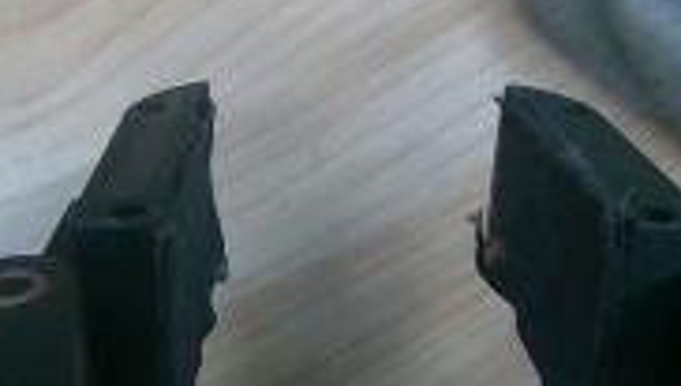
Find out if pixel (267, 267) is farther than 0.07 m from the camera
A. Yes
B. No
A
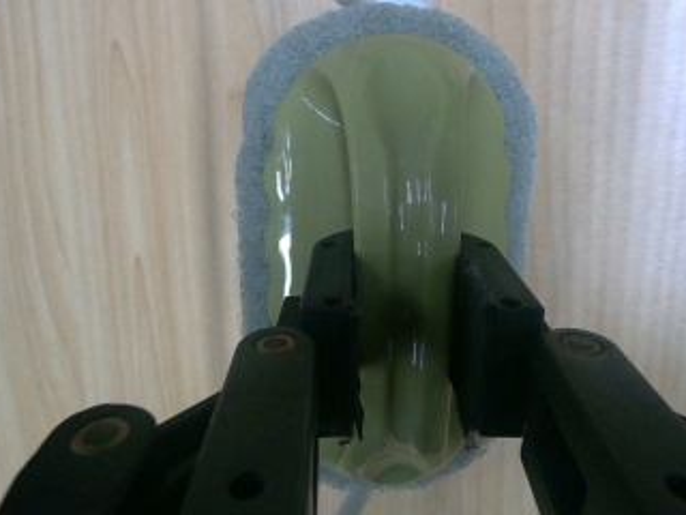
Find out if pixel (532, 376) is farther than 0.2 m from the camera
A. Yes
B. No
B
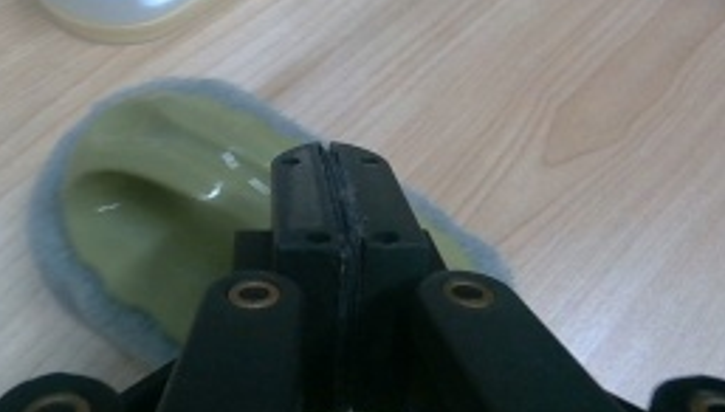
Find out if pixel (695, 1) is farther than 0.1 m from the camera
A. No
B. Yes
B
